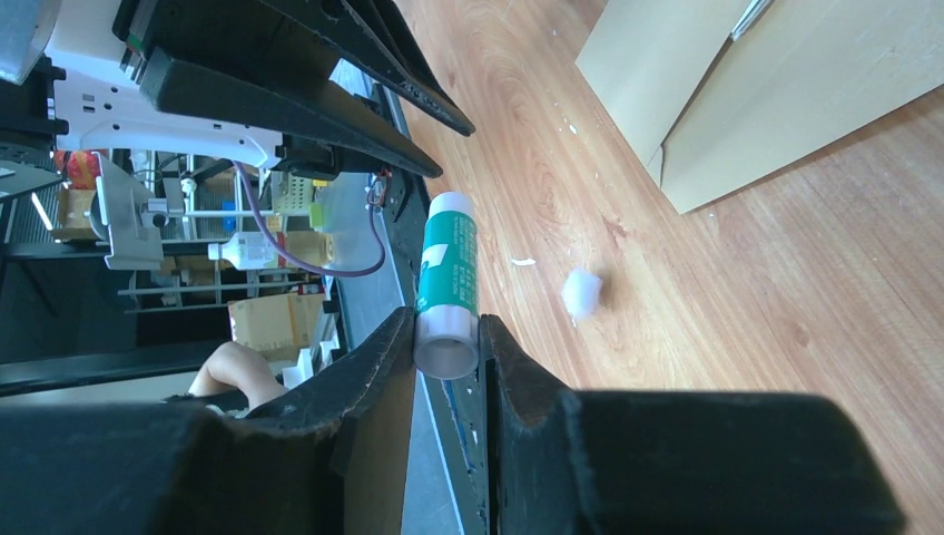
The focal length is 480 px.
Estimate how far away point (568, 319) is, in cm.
32.1
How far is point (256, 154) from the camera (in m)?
0.522
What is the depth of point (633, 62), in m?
0.256
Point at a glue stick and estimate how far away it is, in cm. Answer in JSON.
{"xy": [446, 300], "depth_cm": 13.7}
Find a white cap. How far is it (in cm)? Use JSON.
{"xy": [214, 250], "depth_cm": 91.5}
